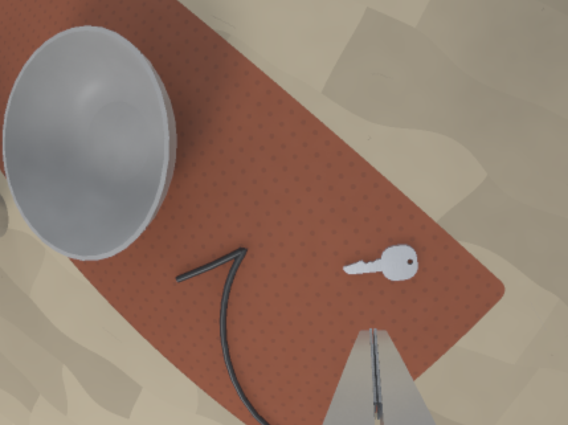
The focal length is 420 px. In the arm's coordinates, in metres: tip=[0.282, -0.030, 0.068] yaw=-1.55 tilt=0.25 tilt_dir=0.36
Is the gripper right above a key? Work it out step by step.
Key: at (389, 264)
Where the gripper would land: (377, 268)
Gap right in the picture ≈ 0.007 m
Gap up in the picture ≈ 0.003 m
Picture right, in the arm's axes = (cos(yaw), sin(yaw)) = (cos(-1.55), sin(-1.55)) = (0.021, -1.000)
Picture up, in the arm's axes = (-sin(yaw), cos(yaw)) = (1.000, 0.021)
Move = gap right × picture right + gap up × picture up = 0.007 × (0.021, -1.000) + 0.003 × (1.000, 0.021) = (0.003, -0.007) m
New position = tip + move = (0.282, -0.030) + (0.003, -0.007) = (0.285, -0.037) m
Distance to move = √(0.003² + (-0.007)²) = 0.008 m
Lined up (within 0.02 m)? 0.008 < 0.02, so yes
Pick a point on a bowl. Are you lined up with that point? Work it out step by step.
Bowl: at (89, 143)
Where the gripper would land: (377, 268)
Gap right in the picture ≈ -0.211 m
Gap up in the picture ≈ 0.080 m
Picture right, in the arm's axes = (cos(yaw), sin(yaw)) = (cos(-1.55), sin(-1.55)) = (0.021, -1.000)
Picture up, in the arm's axes = (-sin(yaw), cos(yaw)) = (1.000, 0.021)
Move = gap right × picture right + gap up × picture up = -0.211 × (0.021, -1.000) + 0.080 × (1.000, 0.021) = (0.076, 0.213) m
New position = tip + move = (0.282, -0.030) + (0.076, 0.213) = (0.358, 0.183) m
Distance to move = √(0.076² + 0.213²) = 0.226 m
Lined up (within 0.02 m)? 0.226 ≥ 0.02, so no
